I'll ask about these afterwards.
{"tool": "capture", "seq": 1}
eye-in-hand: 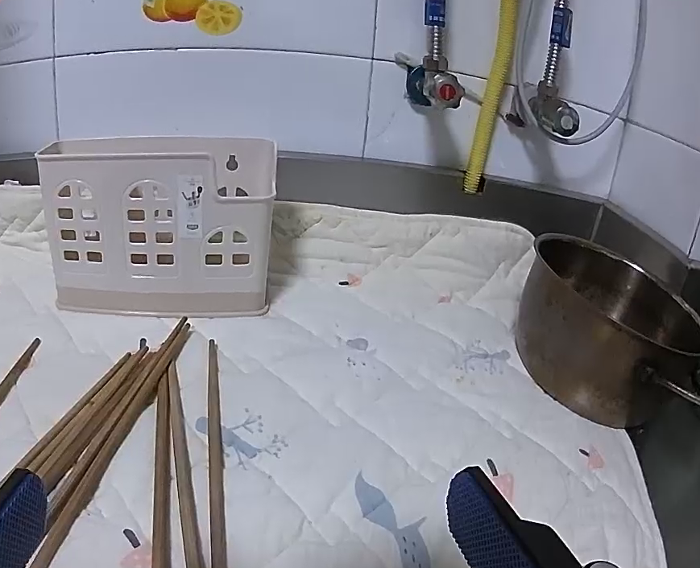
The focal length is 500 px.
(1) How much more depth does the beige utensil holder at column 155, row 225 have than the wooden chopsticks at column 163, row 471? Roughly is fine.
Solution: 11 centimeters
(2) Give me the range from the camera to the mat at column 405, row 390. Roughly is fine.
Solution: 36 centimeters
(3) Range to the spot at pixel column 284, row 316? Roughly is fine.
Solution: 43 centimeters
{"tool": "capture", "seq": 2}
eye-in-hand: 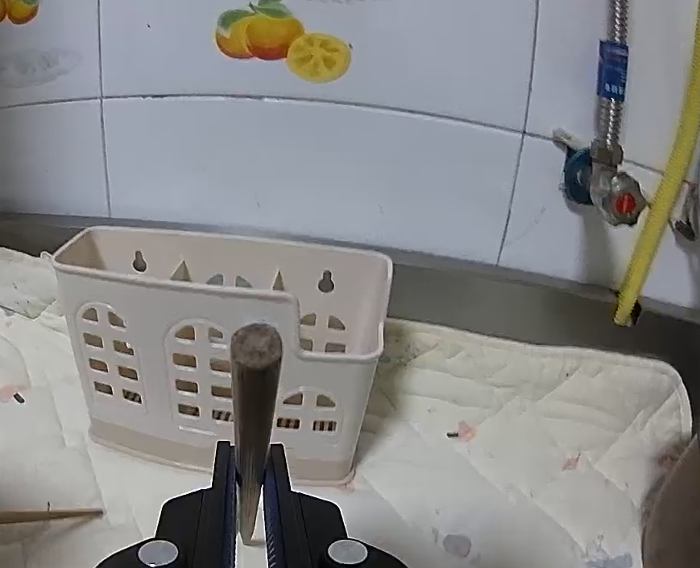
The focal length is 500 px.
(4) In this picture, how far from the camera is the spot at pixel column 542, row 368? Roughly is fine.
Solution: 38 centimeters
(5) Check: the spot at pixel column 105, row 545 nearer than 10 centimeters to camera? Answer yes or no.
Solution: No
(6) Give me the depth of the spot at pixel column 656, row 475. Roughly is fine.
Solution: 35 centimeters
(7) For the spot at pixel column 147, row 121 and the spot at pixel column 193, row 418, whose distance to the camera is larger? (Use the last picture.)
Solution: The spot at pixel column 147, row 121
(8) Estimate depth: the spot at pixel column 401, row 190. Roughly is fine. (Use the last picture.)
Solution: 37 centimeters
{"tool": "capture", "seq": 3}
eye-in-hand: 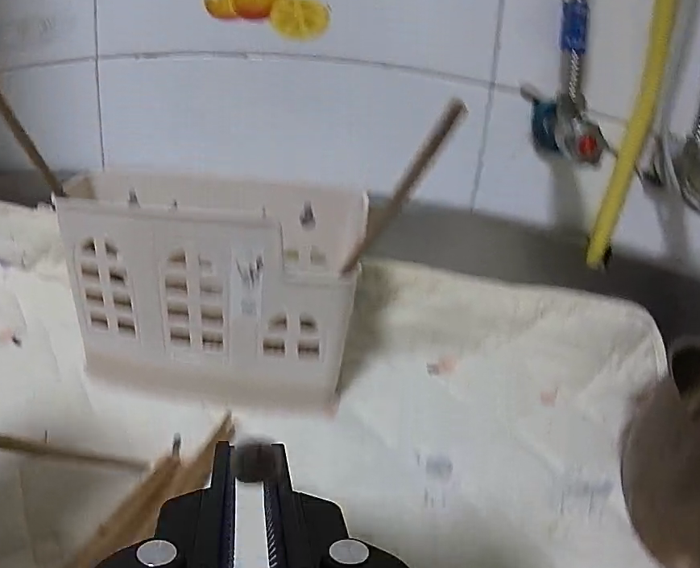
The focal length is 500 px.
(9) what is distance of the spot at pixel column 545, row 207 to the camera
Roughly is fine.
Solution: 41 centimeters
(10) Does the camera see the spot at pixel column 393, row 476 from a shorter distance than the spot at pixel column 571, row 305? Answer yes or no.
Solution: Yes
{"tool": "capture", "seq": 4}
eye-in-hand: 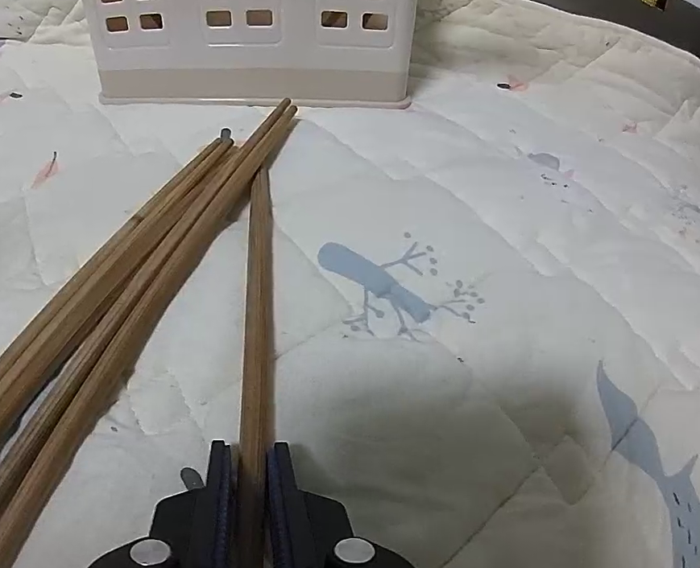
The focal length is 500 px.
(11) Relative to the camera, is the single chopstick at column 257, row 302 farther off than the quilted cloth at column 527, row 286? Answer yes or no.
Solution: No
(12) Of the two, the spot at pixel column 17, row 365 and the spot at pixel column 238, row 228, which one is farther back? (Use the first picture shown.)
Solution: The spot at pixel column 238, row 228
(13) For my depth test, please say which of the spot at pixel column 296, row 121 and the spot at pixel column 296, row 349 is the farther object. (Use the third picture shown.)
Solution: The spot at pixel column 296, row 121
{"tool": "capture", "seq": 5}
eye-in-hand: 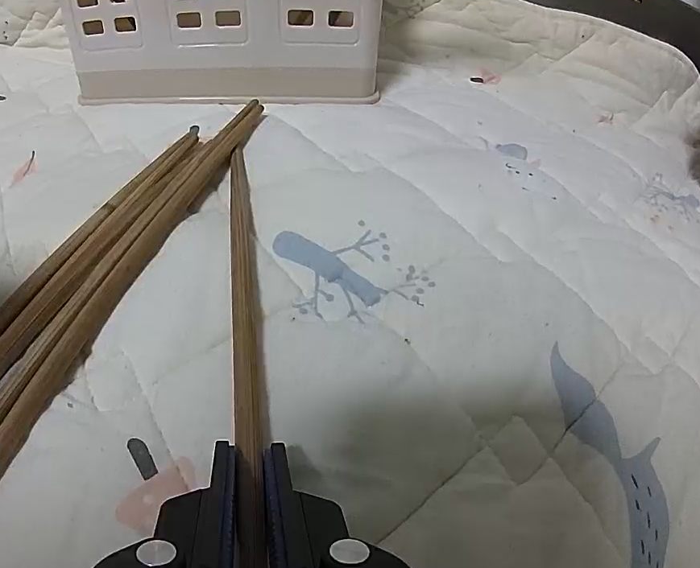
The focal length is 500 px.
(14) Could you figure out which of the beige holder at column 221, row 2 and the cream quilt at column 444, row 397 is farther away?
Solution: The beige holder
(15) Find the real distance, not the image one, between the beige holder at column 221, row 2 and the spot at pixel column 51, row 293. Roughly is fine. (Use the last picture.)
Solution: 18 centimeters
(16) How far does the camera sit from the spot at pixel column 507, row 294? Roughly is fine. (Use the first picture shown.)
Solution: 53 centimeters
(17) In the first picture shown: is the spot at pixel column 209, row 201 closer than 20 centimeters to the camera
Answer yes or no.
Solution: No
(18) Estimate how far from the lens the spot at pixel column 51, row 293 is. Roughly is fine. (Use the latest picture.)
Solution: 15 centimeters
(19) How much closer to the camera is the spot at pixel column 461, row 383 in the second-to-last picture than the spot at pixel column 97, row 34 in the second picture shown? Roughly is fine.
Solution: 18 centimeters
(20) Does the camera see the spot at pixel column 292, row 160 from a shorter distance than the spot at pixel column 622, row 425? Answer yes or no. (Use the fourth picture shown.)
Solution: No
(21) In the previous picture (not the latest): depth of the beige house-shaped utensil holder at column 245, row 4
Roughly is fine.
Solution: 23 centimeters
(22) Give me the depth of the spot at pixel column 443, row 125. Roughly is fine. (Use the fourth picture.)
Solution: 27 centimeters
